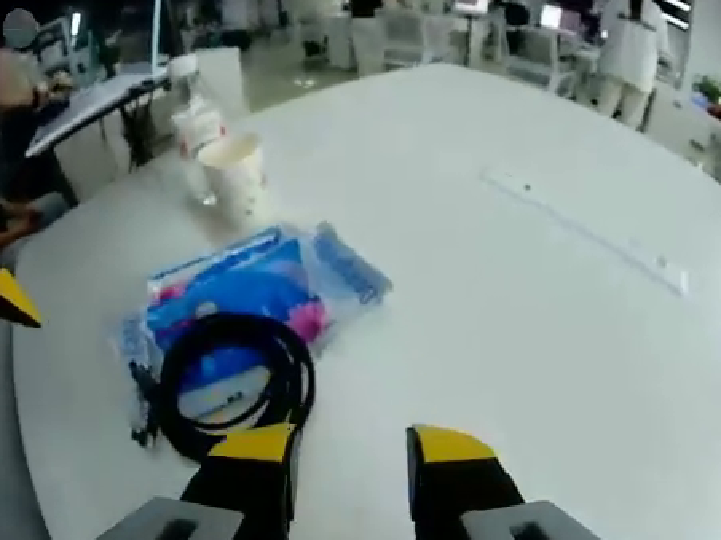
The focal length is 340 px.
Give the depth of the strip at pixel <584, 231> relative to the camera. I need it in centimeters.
31.7 centimeters

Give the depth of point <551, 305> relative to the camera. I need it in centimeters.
25.1 centimeters

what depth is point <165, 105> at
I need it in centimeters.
139.4 centimeters

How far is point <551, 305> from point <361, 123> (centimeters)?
41.2 centimeters

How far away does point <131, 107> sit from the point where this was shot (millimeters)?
1211 millimeters

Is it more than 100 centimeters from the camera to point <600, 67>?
yes

